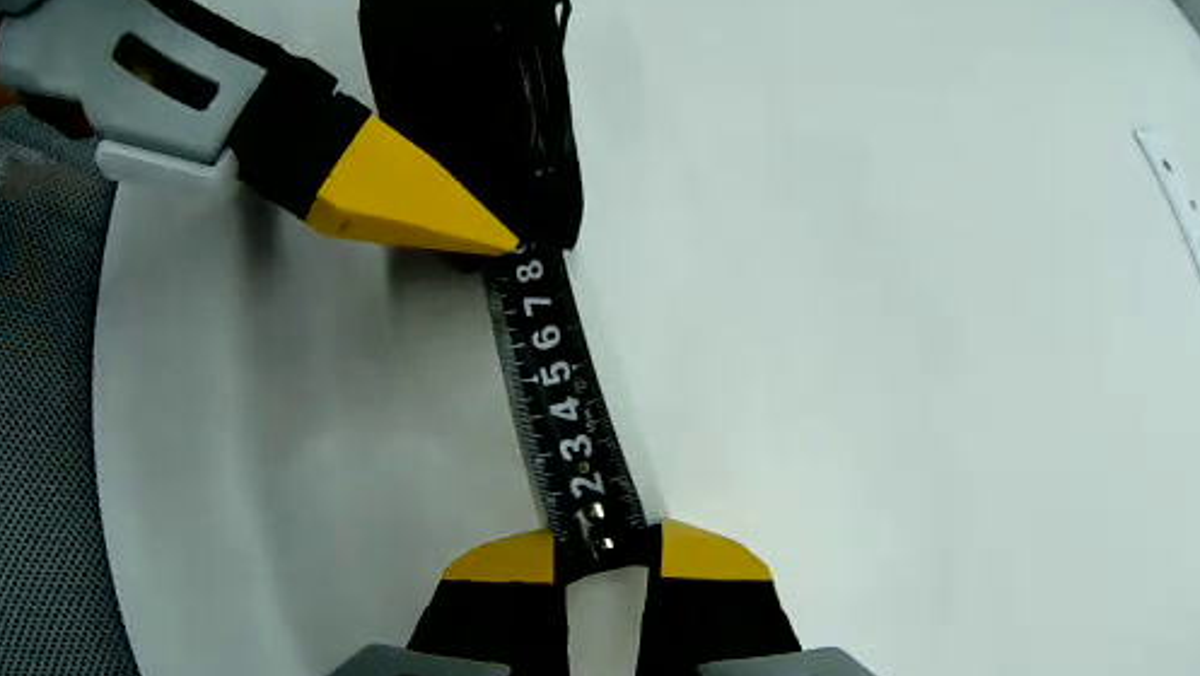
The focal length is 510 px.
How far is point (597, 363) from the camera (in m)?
0.141
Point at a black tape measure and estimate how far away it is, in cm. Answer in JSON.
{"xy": [571, 445], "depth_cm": 11.1}
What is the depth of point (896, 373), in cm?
14.0
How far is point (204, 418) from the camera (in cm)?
13.1
